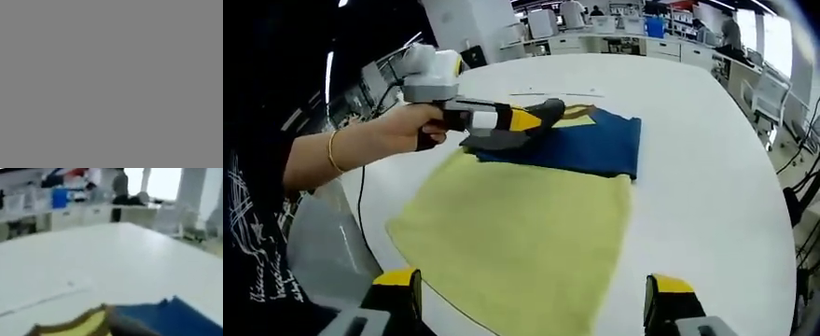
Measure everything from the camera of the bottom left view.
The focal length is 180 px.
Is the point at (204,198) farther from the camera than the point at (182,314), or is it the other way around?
Looks like the point at (204,198).
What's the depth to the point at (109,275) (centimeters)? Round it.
Estimated at 40cm.
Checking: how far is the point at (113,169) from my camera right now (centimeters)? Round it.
It's about 620cm away.
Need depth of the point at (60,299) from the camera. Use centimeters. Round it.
Depth: 32cm.
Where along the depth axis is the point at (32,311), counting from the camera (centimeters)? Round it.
About 28cm.
